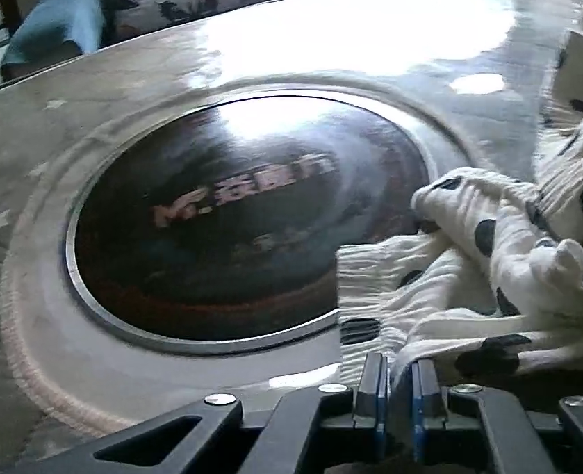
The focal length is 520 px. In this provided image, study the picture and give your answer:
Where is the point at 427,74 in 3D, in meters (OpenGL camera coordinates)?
(0.106, 0.133, -0.393)

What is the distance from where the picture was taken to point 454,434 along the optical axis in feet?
0.292

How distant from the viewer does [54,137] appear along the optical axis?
15.92 inches

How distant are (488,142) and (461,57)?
0.457 ft

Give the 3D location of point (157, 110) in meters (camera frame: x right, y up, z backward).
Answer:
(-0.114, 0.103, -0.410)

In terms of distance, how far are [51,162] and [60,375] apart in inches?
8.03

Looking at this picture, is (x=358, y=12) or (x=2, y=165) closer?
(x=2, y=165)

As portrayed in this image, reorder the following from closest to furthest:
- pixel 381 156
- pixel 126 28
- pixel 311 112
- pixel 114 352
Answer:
1. pixel 114 352
2. pixel 381 156
3. pixel 311 112
4. pixel 126 28

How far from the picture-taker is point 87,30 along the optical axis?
4.164 feet

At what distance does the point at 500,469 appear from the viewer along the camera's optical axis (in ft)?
0.216

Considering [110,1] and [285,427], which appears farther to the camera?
[110,1]

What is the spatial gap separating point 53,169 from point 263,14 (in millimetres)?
309

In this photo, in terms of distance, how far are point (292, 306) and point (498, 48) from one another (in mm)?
328

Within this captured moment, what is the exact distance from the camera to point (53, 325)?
255mm

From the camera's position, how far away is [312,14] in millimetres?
529

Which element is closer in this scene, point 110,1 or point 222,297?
point 222,297

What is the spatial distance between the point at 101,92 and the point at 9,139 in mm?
99

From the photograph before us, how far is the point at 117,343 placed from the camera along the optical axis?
0.241 metres

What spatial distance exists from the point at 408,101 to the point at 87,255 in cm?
24.4

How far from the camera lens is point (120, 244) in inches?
11.58

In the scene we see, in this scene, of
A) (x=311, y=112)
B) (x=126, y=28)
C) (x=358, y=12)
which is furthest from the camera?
(x=126, y=28)

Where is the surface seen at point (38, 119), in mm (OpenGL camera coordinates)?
(-246, 109, -442)

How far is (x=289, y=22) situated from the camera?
517mm
